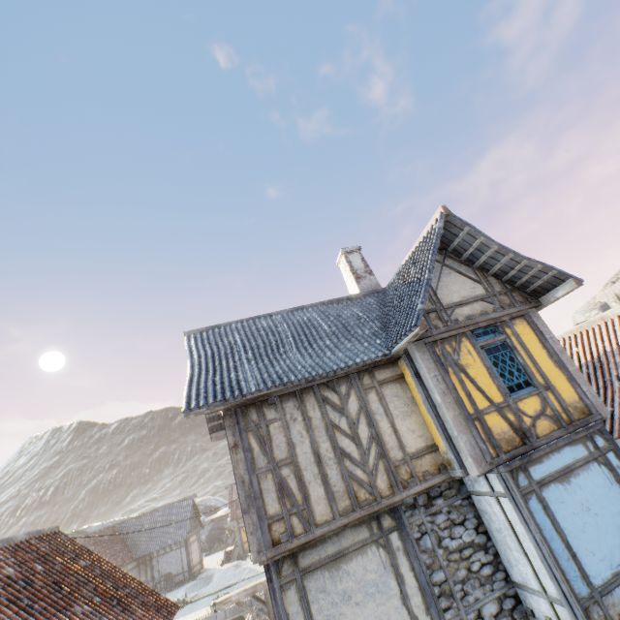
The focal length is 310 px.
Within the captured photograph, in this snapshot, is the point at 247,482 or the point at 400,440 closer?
the point at 247,482

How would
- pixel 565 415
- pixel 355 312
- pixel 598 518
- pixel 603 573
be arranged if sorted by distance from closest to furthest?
pixel 603 573
pixel 598 518
pixel 565 415
pixel 355 312

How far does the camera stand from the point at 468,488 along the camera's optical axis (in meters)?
7.51

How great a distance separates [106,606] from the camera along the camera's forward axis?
7004 mm

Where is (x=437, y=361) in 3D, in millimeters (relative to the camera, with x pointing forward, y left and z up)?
(7348, -3019, -1228)

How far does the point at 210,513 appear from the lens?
4706 centimetres

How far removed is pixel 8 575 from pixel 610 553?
11.8m

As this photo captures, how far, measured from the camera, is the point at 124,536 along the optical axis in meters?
27.9

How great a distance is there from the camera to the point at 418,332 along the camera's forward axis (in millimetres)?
6598

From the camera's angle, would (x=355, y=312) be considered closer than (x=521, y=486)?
No

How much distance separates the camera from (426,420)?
752 cm

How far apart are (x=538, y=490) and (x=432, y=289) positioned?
4.86 metres

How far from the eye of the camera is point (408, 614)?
246 inches

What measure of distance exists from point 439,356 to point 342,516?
4.12 metres

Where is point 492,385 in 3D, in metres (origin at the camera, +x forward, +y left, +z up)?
(7.33, -4.32, -1.77)

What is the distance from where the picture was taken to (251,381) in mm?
7141

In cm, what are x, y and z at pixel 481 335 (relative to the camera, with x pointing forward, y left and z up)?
(796, -441, -66)

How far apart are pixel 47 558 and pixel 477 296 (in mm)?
12673

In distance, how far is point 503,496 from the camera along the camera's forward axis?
21.1 feet

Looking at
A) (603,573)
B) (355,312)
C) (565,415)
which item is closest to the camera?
(603,573)

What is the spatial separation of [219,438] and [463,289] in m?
9.08

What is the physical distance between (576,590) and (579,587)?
9 centimetres

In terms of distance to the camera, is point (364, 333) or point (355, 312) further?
point (355, 312)
